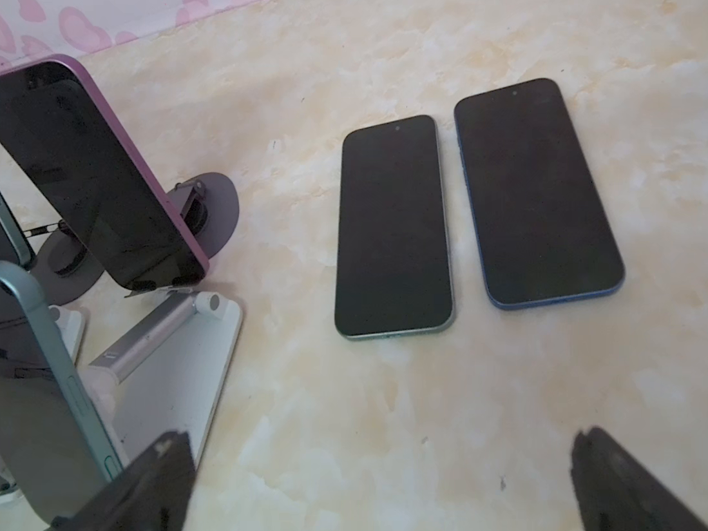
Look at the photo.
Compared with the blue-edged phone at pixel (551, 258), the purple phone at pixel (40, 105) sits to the left in the photo.
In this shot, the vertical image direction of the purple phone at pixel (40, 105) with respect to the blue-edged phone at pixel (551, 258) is up.
